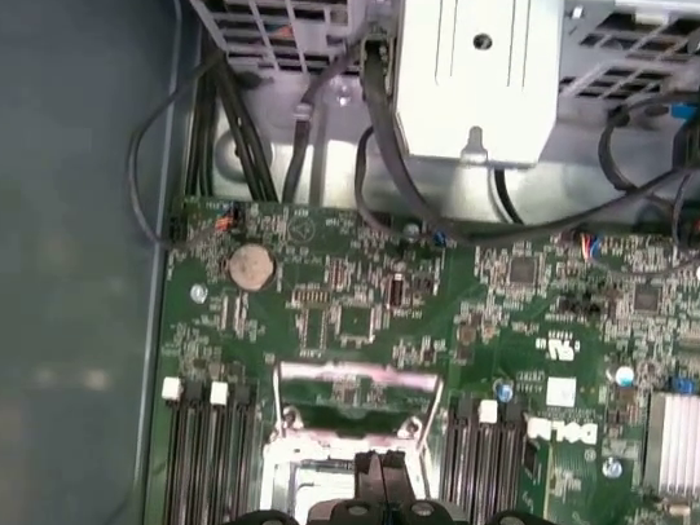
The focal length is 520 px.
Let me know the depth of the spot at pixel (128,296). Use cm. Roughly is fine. about 21cm
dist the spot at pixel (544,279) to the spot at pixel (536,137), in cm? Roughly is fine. about 10cm
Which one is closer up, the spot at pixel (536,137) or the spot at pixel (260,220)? the spot at pixel (536,137)
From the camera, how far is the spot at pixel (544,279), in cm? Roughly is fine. about 24cm
